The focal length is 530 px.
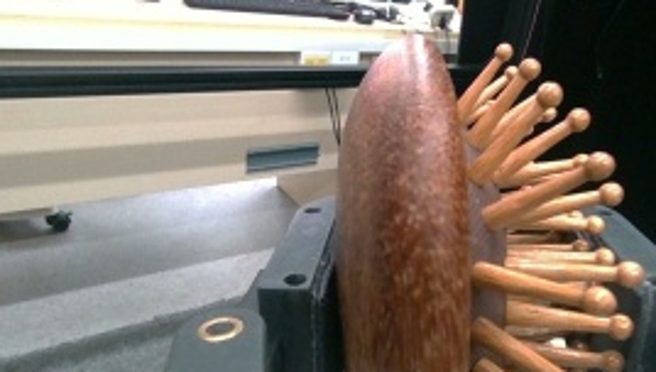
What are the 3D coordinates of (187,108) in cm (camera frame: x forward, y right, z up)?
(131.4, -32.5, 18.0)

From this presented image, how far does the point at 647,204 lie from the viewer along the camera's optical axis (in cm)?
120.6

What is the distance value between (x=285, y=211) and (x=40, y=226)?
766 millimetres

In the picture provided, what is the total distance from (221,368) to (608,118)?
1.427 m

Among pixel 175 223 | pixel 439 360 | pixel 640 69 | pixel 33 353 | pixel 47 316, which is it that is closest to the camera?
pixel 439 360

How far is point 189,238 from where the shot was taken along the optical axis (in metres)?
1.772

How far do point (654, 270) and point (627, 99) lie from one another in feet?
4.441

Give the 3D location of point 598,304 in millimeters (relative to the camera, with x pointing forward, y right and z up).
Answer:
(73, 40, -17)

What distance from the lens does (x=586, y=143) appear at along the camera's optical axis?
1.350 m

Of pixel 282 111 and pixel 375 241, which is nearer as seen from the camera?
pixel 375 241

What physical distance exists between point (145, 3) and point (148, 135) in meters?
0.316

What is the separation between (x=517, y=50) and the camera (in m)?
1.263

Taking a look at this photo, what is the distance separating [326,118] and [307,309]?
1432 millimetres

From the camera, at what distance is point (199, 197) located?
2.025m

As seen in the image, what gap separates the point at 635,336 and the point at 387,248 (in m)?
0.041

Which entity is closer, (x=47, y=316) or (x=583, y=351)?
(x=583, y=351)

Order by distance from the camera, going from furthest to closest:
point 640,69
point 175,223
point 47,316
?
point 175,223, point 47,316, point 640,69

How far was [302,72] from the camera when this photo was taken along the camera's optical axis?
104.5 cm

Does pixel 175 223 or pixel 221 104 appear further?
pixel 175 223

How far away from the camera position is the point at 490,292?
81mm

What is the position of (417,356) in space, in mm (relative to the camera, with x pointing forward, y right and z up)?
(64, 11, -21)

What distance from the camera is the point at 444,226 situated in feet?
0.214

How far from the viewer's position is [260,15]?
1386 millimetres
